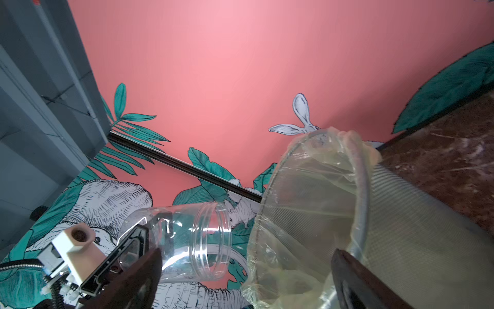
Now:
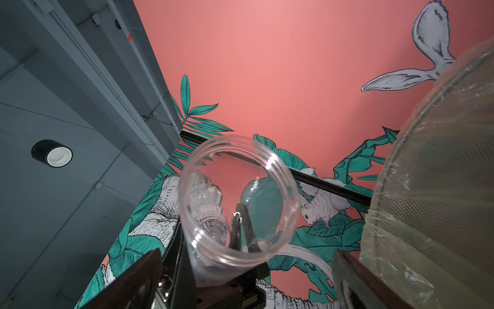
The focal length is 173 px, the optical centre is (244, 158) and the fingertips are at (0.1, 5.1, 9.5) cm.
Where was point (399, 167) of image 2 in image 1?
[273, 189]
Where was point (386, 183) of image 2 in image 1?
[267, 198]
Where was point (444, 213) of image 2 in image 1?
[291, 215]
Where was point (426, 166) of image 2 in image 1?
[285, 189]
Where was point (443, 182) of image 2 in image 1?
[292, 199]
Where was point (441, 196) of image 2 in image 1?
[290, 206]
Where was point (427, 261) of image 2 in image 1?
[278, 241]
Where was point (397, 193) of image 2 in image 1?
[271, 204]
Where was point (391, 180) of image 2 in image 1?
[269, 197]
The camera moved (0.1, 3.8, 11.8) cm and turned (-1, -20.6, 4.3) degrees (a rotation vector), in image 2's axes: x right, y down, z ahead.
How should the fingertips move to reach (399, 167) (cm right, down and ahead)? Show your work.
In image 1: (273, 189)
Lens distortion: small
Without the rotation = (273, 189) rotated by (1, 20.6, -4.3) degrees = (347, 185)
Parallax in x = 347 - 399 = -52 px
Pixels from centre = 347 - 244 = 103 px
Depth = (focal length * move right - pixels from centre * move ahead) / parallax = (173 * 0.1 - 103 * 11.8) / (-52) = (17.3 - 1215.4) / (-52) = -1198.1 / (-52) = 23.0 cm
Right of the camera = (x - centre x) * depth / focal length = (399 - 244) * 23.0 / 173 = 20.6 cm
Down from the camera = (y - centre y) * depth / focal length = (167 - 158) * 23.0 / 173 = 1.2 cm
From the fingertips = (right, down, depth) - fingertips = (20.6, 1.2, 23.0) - (0.1, 5.1, 9.5) = (20.5, -3.9, 13.5) cm
If I closed now, would that point be between the fingertips? no
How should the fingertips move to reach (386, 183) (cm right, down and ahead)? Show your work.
In image 1: (267, 198)
Lens distortion: small
Without the rotation = (267, 198) rotated by (1, 20.6, -4.3) degrees = (340, 195)
Parallax in x = 340 - 386 = -46 px
Pixels from centre = 340 - 244 = 96 px
Depth = (focal length * move right - pixels from centre * move ahead) / parallax = (173 * 0.1 - 96 * 11.8) / (-46) = (17.3 - 1132.8) / (-46) = -1115.5 / (-46) = 24.2 cm
Right of the camera ~ 19.9 cm
Down from the camera ~ 3.2 cm
From the fingertips = (right, down, depth) - fingertips = (19.9, 3.2, 24.2) - (0.1, 5.1, 9.5) = (19.8, -1.9, 14.7) cm
If I closed now, would that point be between the fingertips? no
